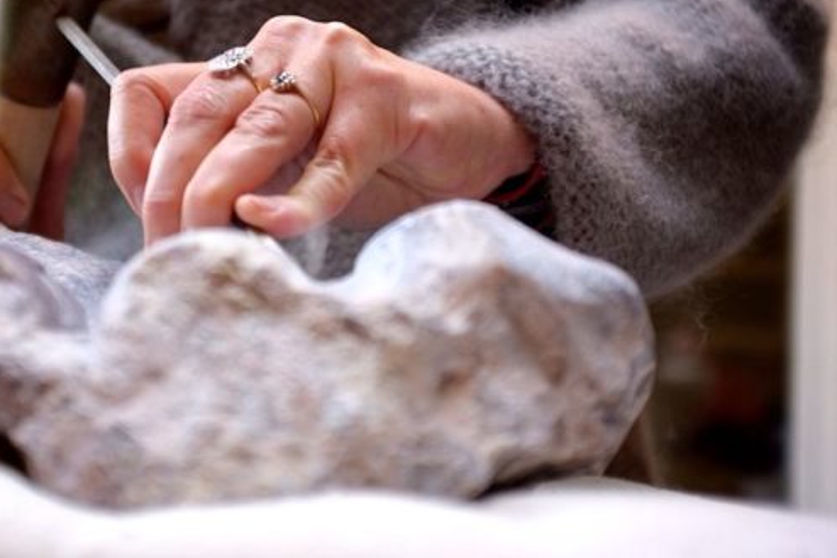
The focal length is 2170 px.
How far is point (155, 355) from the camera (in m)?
0.522
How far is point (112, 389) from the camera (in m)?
0.518
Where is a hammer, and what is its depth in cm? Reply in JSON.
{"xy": [38, 53], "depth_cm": 79.3}
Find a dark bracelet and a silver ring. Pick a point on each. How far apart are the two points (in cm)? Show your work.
Dark bracelet: at (527, 199), depth ≈ 72.3 cm
Silver ring: at (293, 87), depth ≈ 64.9 cm
Gap across the image ≈ 8.3 cm
Depth gap = 72.3 − 64.9 = 7.4 cm
Total distance = √(gap across the image² + depth gap²) = √(8.3² + 7.4²) = 11.1 cm
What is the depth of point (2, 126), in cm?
81.3
